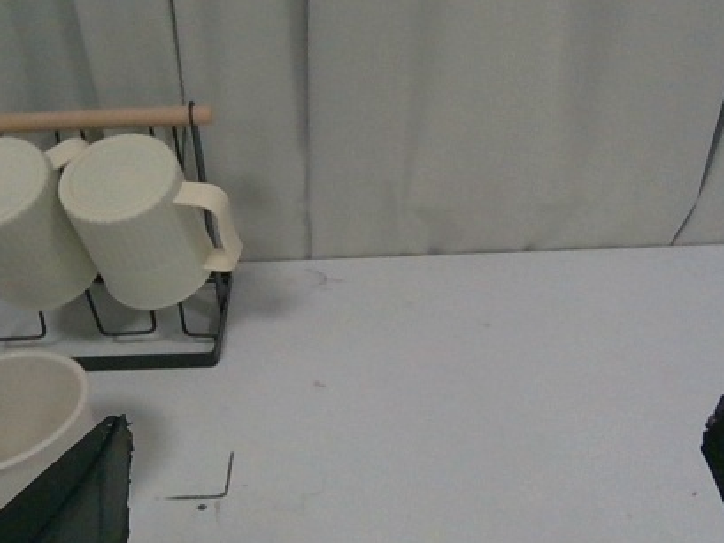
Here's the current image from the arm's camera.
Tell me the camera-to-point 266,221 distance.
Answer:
61.6 cm
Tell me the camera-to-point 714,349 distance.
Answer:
53.3 cm
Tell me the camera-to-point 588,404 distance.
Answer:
48.2 cm
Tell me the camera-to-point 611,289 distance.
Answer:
60.3 cm
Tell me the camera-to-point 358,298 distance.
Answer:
59.5 cm
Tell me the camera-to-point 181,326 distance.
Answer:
54.0 cm
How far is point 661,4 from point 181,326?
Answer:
42.6 cm
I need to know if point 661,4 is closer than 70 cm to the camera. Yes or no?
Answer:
Yes
